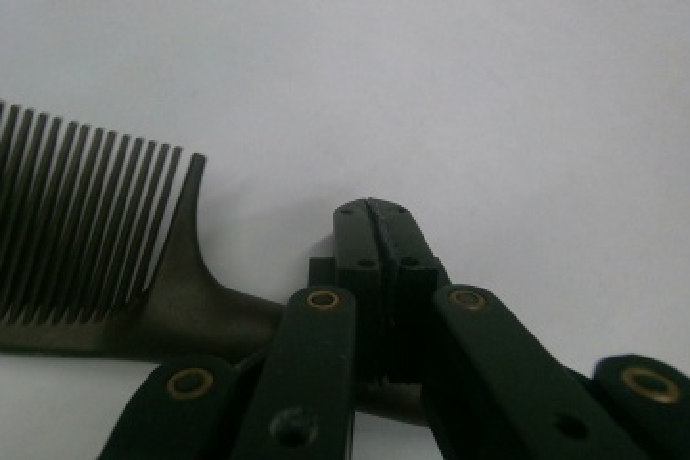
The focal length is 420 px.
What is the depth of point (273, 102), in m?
0.113
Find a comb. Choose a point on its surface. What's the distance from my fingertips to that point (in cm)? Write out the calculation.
Where the fingertips would meet: at (363, 253), depth: about 11.2 cm
Comb: at (64, 271), depth: about 8.3 cm
Ahead = object depth - fingertip depth = 8.3 - 11.2 = -2.9 cm
Right of the fingertips: about -6.3 cm
Down from the fingertips: about 0.2 cm
Straight-line distance = sqrt(ahead^2 + right^2 + down^2) = sqrt((-2.9)^2 + (-6.3)^2 + 0.2^2) = 6.9 cm
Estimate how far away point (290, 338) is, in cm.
6.3
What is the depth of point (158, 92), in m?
0.107
